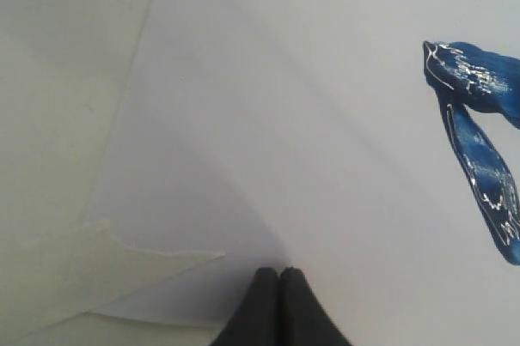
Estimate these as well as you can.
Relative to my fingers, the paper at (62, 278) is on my left.
